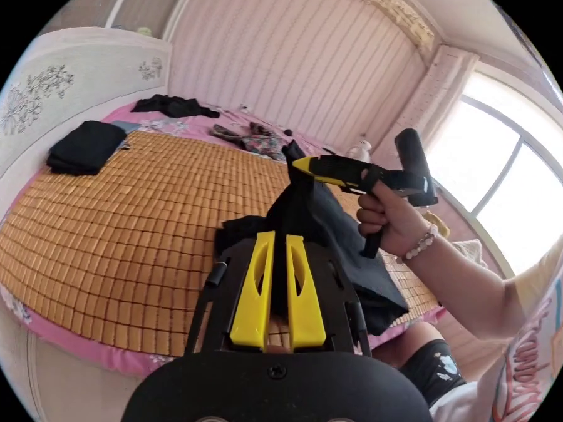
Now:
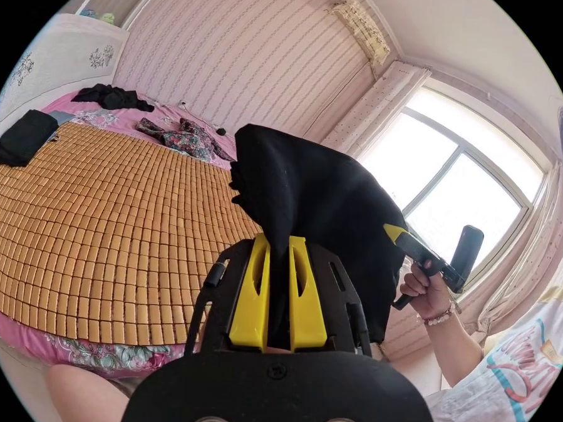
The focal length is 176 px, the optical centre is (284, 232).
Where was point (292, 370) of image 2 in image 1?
on the gripper
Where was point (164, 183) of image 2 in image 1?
[259, 188]
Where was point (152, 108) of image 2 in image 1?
[217, 114]
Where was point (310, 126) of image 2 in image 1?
[372, 121]
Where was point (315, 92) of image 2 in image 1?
[373, 85]
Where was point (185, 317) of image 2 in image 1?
hidden
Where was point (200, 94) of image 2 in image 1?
[260, 97]
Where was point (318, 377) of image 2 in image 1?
on the gripper
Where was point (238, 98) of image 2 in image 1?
[298, 98]
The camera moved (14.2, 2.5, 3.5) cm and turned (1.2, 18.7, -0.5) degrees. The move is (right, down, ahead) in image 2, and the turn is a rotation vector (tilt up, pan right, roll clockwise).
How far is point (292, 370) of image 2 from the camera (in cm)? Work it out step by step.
Match in image 1: it moves with the camera, so can't triangulate
Estimated depth ≈ 4.5 cm
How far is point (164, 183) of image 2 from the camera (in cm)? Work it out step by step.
Match in image 1: (259, 188)
Lens distortion: too large to triangulate
Estimated depth ≈ 52.2 cm
